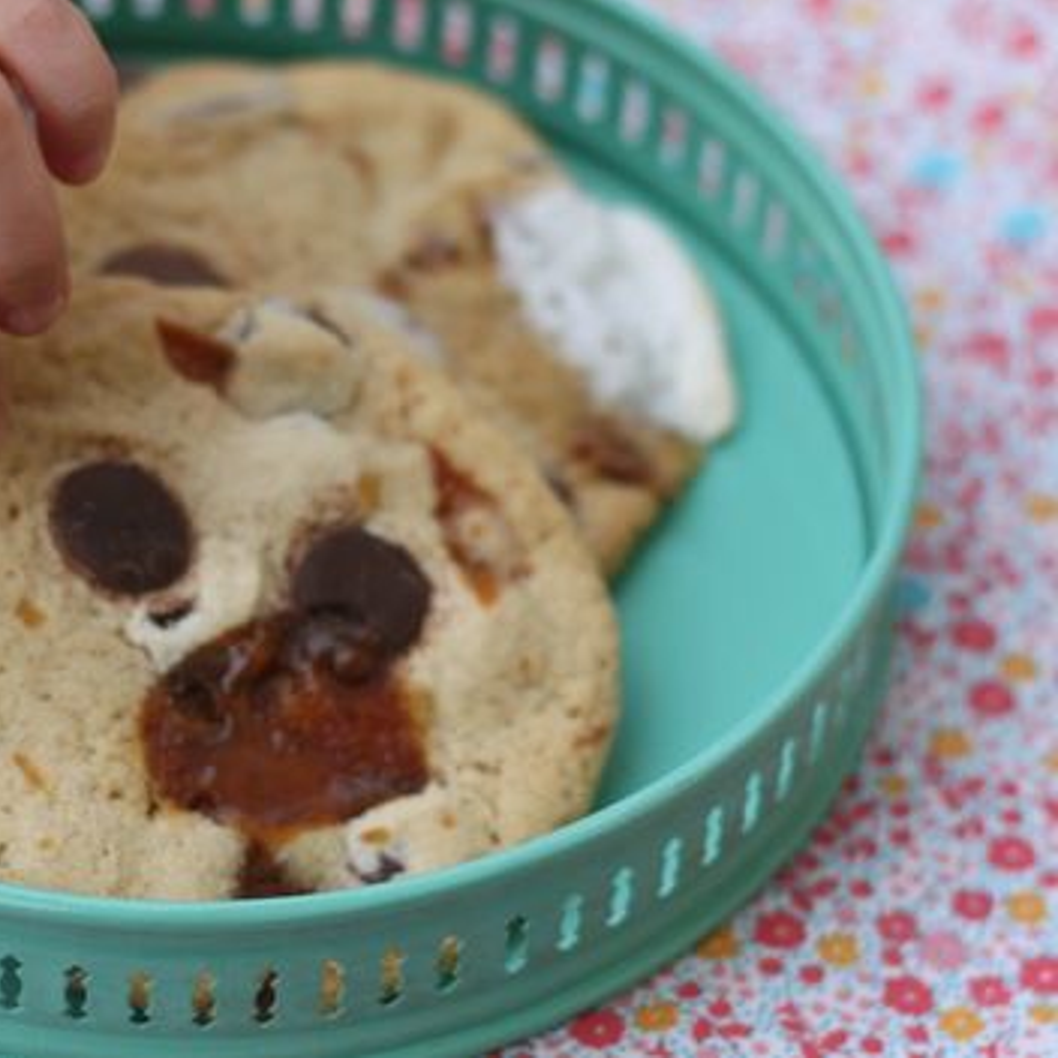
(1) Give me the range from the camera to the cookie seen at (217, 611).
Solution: I'd estimate 54.2 cm.
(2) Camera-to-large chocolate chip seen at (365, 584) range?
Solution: Approximately 54.8 cm.
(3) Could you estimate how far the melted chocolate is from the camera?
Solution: It's roughly 54.1 cm from the lens.
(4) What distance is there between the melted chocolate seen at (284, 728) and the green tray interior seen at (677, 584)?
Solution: Best guess: 7.6 cm.
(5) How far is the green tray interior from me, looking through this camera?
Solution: Roughly 58.9 cm.
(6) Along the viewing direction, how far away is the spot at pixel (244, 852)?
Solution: 53.0 cm, roughly.
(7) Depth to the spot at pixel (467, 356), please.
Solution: The spot at pixel (467, 356) sits about 59.7 cm away.
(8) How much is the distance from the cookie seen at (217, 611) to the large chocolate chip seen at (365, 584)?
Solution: My estimate is 2.0 cm.
